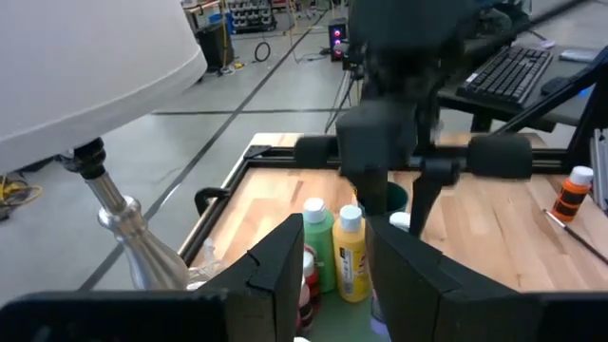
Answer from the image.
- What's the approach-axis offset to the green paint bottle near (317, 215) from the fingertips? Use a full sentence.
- In the pointing direction, the distance still to close between the jaws and the green paint bottle near (317, 215) is 26.2 cm.
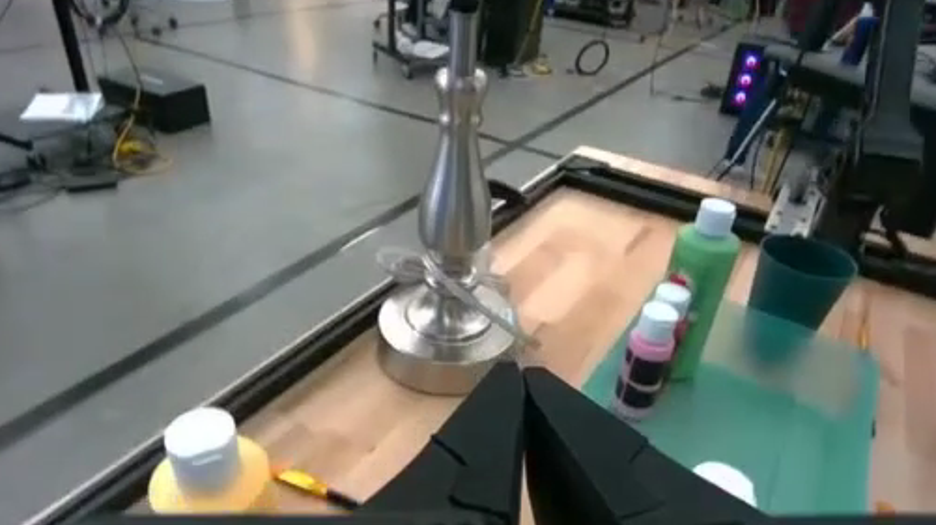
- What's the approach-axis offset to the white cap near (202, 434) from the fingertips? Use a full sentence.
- In the pointing direction, the distance still to close between the jaws and the white cap near (202, 434) is 10.9 cm.
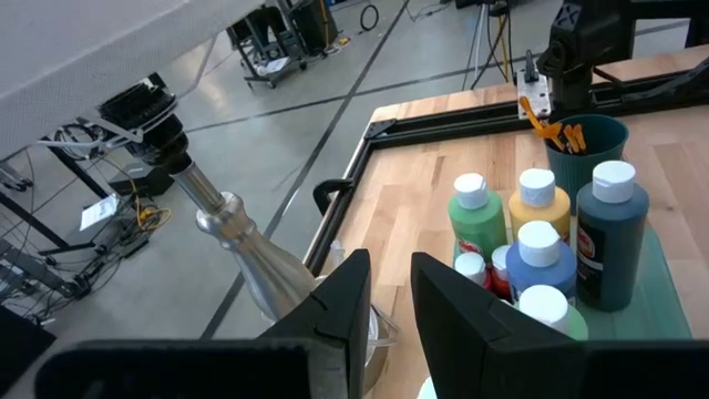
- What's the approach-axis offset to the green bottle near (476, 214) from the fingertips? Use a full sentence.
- In the pointing direction, the distance still to close between the jaws and the green bottle near (476, 214) is 20.9 cm.
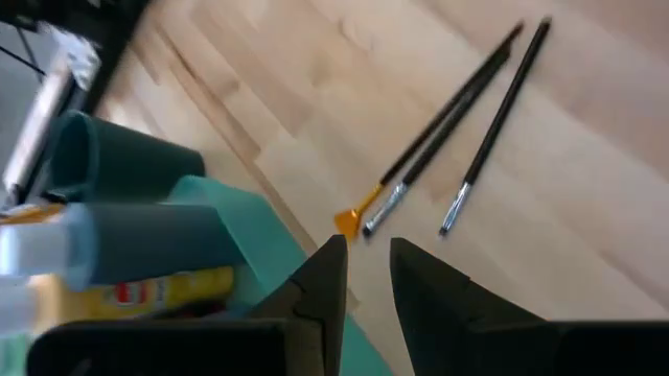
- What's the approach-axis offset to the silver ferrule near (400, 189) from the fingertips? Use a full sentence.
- In the pointing direction, the distance still to close between the jaws and the silver ferrule near (400, 189) is 12.6 cm.
